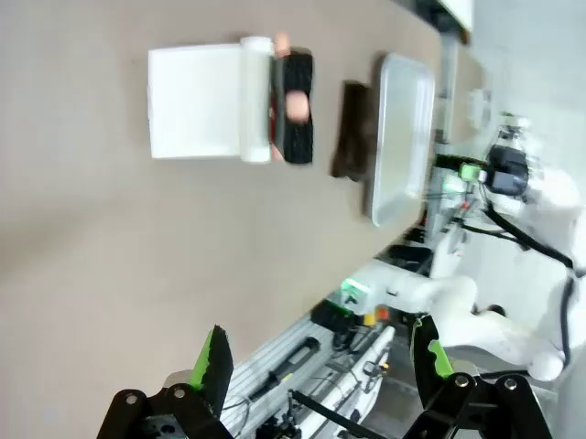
[request] Estimate how far from the lens pixel (39, 177) is. Answer in a sentence.
[reply] The depth at pixel (39, 177) is 21 centimetres.
[request] Estimate how far from the lens pixel (303, 306) is. Answer in a sentence.
[reply] The depth at pixel (303, 306) is 59 centimetres.
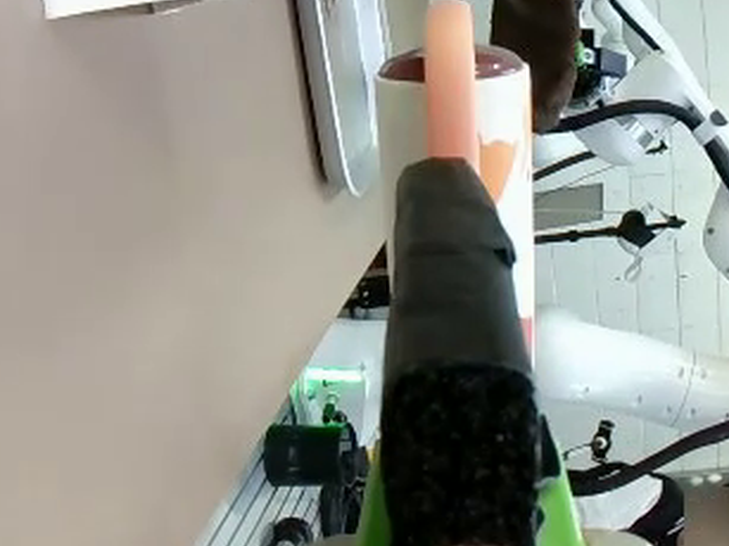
[request] Estimate how far from the lens pixel (689, 314) is. Answer in a sentence.
[reply] The depth at pixel (689, 314) is 398 centimetres.
[request] Estimate how far from the lens pixel (157, 48) is. Answer in a sentence.
[reply] The depth at pixel (157, 48) is 53 centimetres.
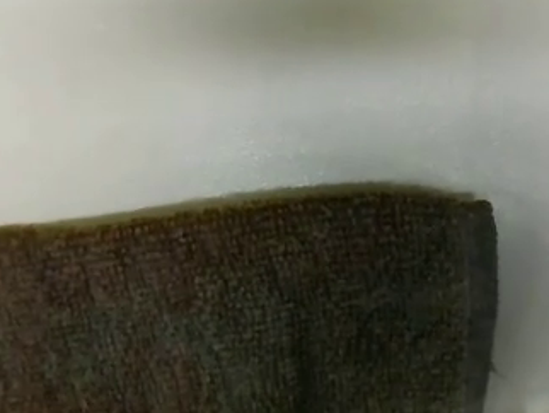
[request] Estimate how far from the lens the cloth seen at (193, 366) is. Answer in a sentence.
[reply] The depth at the cloth seen at (193, 366) is 14 centimetres.
[request] Estimate how far from the lens pixel (280, 231) is. Answer in a sentence.
[reply] The depth at pixel (280, 231) is 13 centimetres.
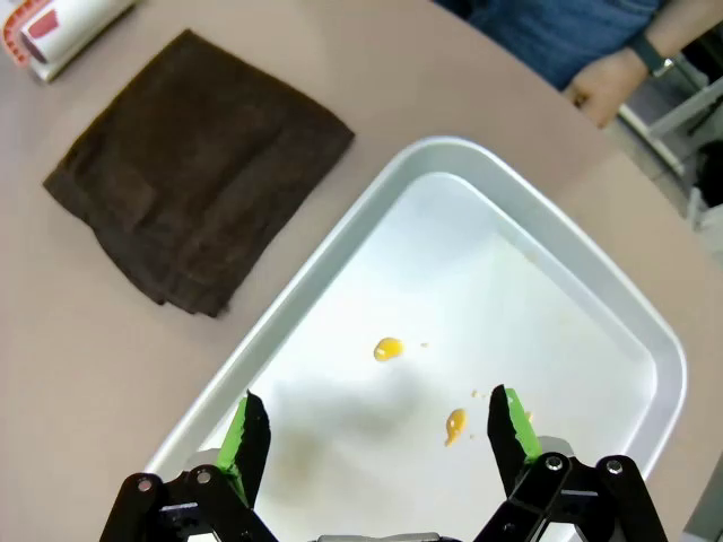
[request] Estimate how far from the lens pixel (273, 512) is. Answer in a sentence.
[reply] The depth at pixel (273, 512) is 23 centimetres.
[request] Estimate how far from the lens the metal tray seen at (339, 243) is. Answer in a sentence.
[reply] The depth at the metal tray seen at (339, 243) is 24 centimetres.
